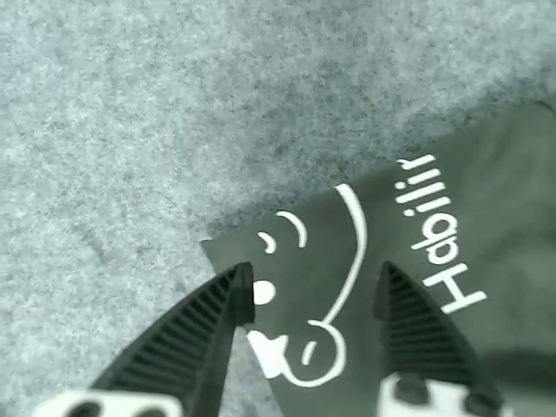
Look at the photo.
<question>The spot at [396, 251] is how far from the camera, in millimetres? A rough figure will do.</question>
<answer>165</answer>
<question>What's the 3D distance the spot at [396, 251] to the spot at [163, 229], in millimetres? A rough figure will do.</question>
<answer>104</answer>
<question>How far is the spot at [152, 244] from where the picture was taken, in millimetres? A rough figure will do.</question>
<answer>183</answer>
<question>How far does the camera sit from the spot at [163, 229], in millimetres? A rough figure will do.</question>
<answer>182</answer>
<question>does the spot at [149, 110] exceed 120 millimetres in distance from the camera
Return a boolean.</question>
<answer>True</answer>
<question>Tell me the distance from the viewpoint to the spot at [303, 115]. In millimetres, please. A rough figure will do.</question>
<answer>177</answer>
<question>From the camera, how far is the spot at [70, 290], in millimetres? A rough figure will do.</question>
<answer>185</answer>
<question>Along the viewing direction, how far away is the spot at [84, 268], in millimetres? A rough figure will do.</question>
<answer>184</answer>
